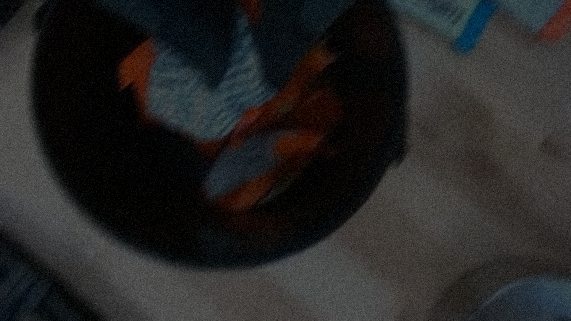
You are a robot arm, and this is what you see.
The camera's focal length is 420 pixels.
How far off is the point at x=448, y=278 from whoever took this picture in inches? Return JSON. {"value_in": 11.0}
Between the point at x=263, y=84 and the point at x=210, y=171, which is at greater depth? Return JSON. {"value": "point at x=210, y=171"}
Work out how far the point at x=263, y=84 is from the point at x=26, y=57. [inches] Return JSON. {"value_in": 9.8}
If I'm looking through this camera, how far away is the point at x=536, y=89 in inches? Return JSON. {"value_in": 10.8}
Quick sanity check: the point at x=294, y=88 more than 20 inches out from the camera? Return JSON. {"value": false}
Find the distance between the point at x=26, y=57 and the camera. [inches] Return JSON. {"value_in": 10.9}
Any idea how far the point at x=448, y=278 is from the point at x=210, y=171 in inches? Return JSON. {"value_in": 6.7}
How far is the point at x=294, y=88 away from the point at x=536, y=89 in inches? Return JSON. {"value_in": 6.8}
